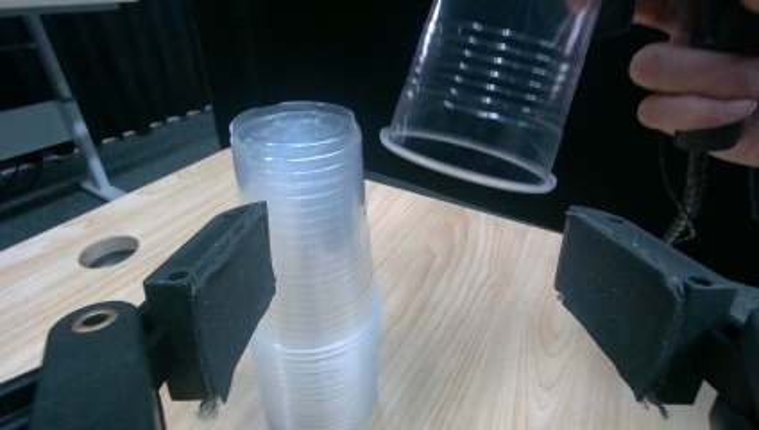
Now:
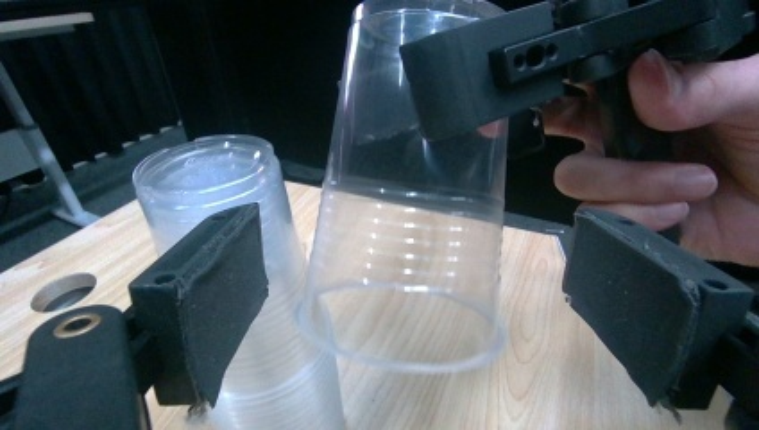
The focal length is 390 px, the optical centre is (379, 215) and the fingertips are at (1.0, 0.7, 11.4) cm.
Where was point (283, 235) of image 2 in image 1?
[355, 203]
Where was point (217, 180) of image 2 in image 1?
[306, 138]
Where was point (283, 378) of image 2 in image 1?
[333, 340]
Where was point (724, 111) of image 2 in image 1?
out of view
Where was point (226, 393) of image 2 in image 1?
[276, 344]
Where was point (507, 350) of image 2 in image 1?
[536, 343]
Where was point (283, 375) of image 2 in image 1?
[334, 336]
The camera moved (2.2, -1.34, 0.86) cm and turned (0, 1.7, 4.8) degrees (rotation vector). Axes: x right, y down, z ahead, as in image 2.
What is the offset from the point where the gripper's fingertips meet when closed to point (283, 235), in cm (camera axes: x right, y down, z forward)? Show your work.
In image 1: (355, 203)
Lens distortion: small
Corrected for the turn = (355, 203) rotated by (0, -1.7, -4.8) degrees = (342, 206)
Disparity in x = 342 - 283 = 59 px
Pixels from centre = 342 - 379 = -37 px
Depth = (focal length * move right - pixels from centre * move ahead) / disparity = (390 * 2.2 - (-37) * 0.86) / 59 = (858 - (-31.82)) / 59 = 889.82 / 59 = 15.1 cm
Right of the camera = (x - centre x) * depth / focal length = (283 - 379) * 15.1 / 390 = -3.7 cm
Down from the camera = (y - centre y) * depth / focal length = (235 - 215) * 15.1 / 390 = 0.8 cm
From the fingertips = (right, down, depth) - fingertips = (-3.7, 0.8, 15.1) - (1.0, 0.7, 11.4) = (-4.7, 0.1, 3.7) cm
Between the fingers? no
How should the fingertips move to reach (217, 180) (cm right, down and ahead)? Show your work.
In image 1: (306, 138)
Lens distortion: small
Corrected for the turn = (306, 138) rotated by (0, -1.7, -4.8) degrees = (288, 144)
Disparity in x = 288 - 217 = 71 px
Pixels from centre = 288 - 379 = -91 px
Depth = (focal length * move right - pixels from centre * move ahead) / disparity = (390 * 2.2 - (-91) * 0.86) / 71 = (858 - (-78.26)) / 71 = 936.26 / 71 = 13.2 cm
Right of the camera = (x - centre x) * depth / focal length = (217 - 379) * 13.2 / 390 = -5.5 cm
Down from the camera = (y - centre y) * depth / focal length = (180 - 215) * 13.2 / 390 = -1.2 cm
From the fingertips = (right, down, depth) - fingertips = (-5.5, -1.2, 13.2) - (1.0, 0.7, 11.4) = (-6.5, -1.9, 1.8) cm
Between the fingers? no
